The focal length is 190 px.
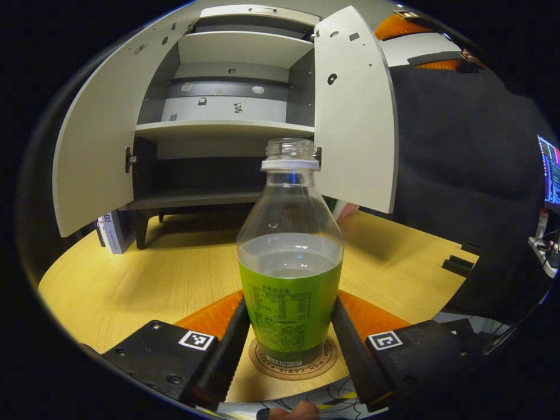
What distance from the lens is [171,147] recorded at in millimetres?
516

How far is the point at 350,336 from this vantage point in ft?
0.233

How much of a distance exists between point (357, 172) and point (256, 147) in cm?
41.9

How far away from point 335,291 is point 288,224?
0.186 ft

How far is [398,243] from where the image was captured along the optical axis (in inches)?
16.79

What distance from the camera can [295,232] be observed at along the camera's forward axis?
0.091 meters

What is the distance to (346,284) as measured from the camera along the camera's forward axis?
275 mm

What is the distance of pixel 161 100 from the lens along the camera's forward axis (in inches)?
17.29

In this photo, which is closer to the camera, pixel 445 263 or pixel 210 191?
pixel 445 263

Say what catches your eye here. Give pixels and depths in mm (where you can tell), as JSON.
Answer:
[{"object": "clear bottle", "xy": [290, 274]}, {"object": "wooden table", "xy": [152, 274], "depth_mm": 271}, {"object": "lit monitor", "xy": [555, 175]}, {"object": "round cork coaster", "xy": [321, 363]}, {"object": "white cabinet", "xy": [228, 128], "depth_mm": 402}]

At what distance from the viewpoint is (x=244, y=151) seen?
61.4 cm

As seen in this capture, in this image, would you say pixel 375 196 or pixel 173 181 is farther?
pixel 173 181

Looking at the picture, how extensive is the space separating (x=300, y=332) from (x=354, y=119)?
0.382 m

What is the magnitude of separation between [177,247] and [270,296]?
0.396 m

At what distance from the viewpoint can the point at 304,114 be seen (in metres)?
0.521

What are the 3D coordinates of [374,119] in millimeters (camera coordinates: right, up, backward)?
(160, 180, -259)

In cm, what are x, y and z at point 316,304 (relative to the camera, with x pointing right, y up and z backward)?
(1.9, -5.9, -8.9)

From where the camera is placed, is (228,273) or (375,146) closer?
(375,146)
